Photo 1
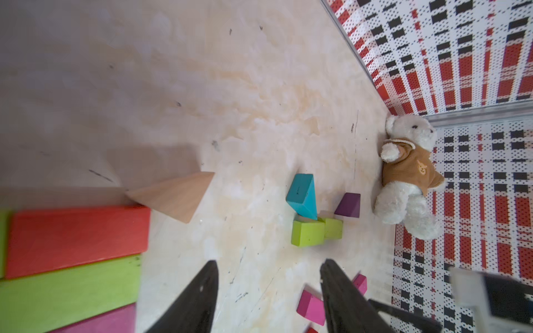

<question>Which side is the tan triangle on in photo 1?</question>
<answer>left</answer>
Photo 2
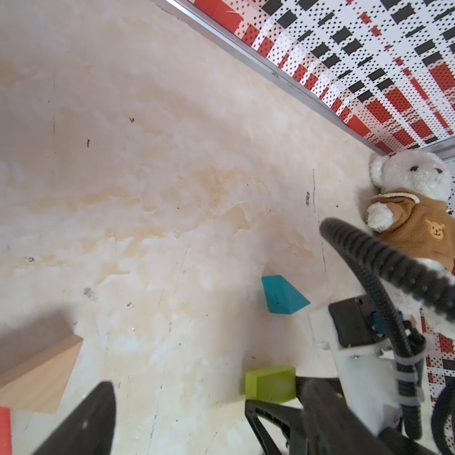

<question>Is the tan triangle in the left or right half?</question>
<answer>left</answer>
